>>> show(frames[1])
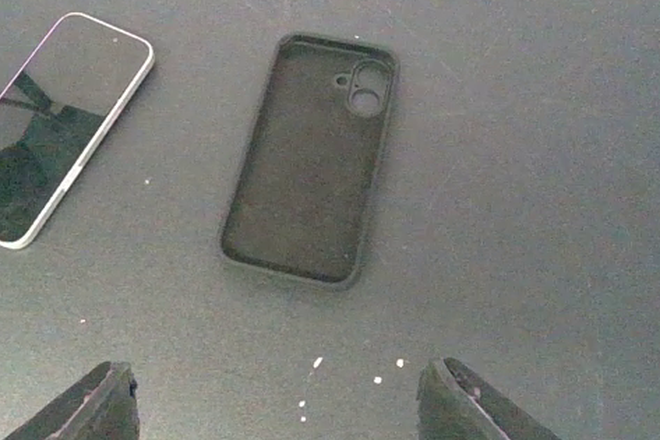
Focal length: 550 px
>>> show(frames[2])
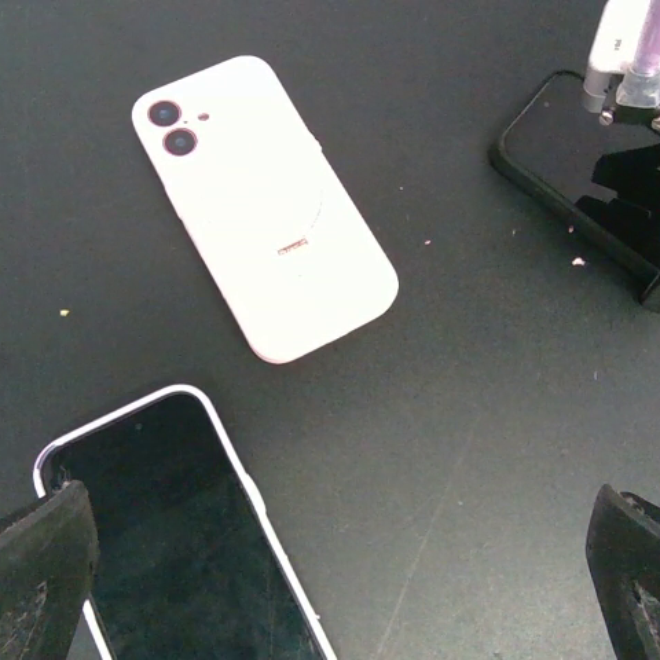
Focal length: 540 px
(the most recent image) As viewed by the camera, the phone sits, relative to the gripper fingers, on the left.
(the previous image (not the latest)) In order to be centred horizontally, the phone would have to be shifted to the right.
